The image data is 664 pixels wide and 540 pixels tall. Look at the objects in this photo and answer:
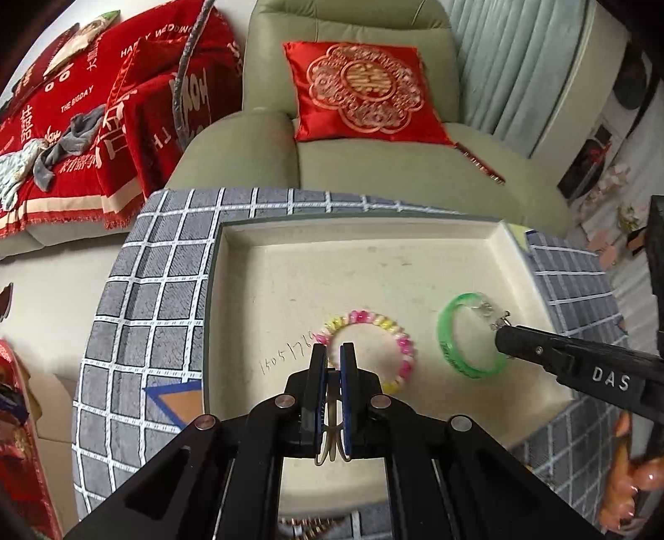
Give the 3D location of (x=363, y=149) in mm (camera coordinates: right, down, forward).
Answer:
(69, -272, 531)

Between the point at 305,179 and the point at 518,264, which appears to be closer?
the point at 518,264

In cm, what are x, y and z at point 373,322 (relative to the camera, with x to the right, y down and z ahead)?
(3.1, 4.0, 18.9)

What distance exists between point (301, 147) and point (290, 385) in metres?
0.561

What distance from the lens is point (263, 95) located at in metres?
0.660

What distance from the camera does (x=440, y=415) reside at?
154 mm

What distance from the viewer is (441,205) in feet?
1.427

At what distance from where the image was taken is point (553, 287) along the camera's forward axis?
24.2 centimetres

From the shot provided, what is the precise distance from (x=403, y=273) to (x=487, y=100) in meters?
0.980

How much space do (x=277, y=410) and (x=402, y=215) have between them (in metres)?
0.196

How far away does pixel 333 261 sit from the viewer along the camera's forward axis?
0.732 ft

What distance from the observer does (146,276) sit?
200mm

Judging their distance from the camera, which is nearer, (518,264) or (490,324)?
(490,324)

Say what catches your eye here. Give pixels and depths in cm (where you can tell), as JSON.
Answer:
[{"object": "shallow cream tray", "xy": [356, 245], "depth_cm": 23.5}, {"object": "green bangle", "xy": [447, 345]}, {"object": "red cushion", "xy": [361, 98], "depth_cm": 52.9}, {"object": "brown bead bracelet", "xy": [306, 526]}, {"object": "pink-and-yellow bead bracelet", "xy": [398, 337]}, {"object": "thin tan cord bracelet", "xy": [329, 434]}]

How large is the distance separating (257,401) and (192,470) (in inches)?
4.48

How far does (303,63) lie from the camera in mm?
526

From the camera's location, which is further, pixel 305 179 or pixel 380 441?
pixel 305 179

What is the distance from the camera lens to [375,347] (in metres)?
0.180
